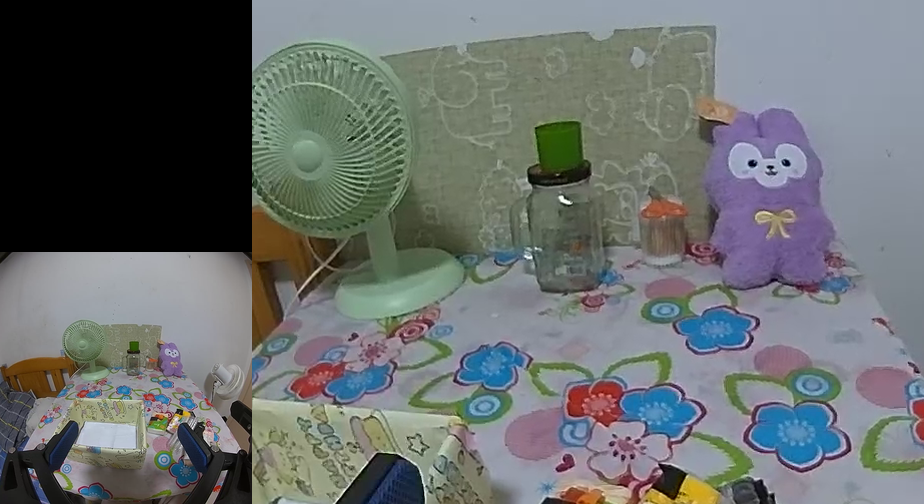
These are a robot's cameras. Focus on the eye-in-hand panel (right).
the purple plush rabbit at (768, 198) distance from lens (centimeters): 67.5
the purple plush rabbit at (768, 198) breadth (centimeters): 12.0
